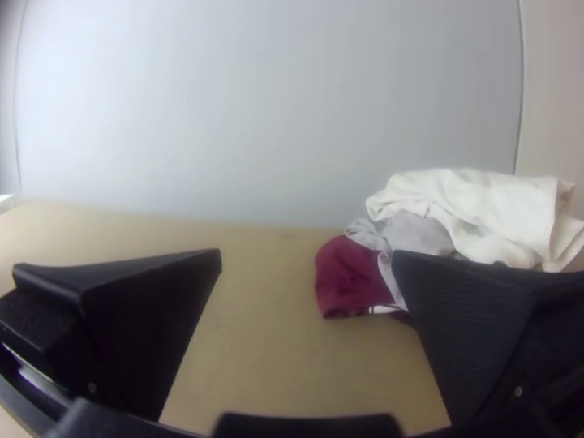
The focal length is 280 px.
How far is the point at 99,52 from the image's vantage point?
57.3 cm

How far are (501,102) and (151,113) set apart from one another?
0.931m

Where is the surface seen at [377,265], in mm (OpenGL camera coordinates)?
(104, -59, -330)

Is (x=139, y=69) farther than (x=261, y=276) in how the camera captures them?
Yes

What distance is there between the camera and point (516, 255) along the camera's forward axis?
0.177 meters

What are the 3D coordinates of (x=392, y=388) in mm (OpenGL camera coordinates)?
(93, -169, -223)

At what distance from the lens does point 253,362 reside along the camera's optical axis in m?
0.262

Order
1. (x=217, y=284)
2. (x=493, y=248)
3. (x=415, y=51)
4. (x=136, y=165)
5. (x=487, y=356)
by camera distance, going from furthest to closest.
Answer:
(x=136, y=165), (x=415, y=51), (x=217, y=284), (x=493, y=248), (x=487, y=356)

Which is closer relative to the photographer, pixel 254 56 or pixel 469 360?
pixel 469 360

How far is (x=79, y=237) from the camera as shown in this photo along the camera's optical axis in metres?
0.472

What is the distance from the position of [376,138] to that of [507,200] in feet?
1.457

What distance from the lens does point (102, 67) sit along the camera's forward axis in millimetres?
590

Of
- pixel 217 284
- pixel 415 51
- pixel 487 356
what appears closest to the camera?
pixel 487 356

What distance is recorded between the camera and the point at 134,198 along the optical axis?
0.731 m

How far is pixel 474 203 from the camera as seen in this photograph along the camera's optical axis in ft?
0.758

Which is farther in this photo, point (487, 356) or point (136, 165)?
point (136, 165)

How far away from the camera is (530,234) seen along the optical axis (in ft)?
0.543

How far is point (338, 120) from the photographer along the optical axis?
0.598m

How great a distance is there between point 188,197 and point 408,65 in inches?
25.40

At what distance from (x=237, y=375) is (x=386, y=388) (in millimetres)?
145

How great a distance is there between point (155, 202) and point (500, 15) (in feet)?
3.586

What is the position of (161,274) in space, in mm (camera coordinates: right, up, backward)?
(-36, -16, -70)

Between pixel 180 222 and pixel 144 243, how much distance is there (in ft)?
0.371
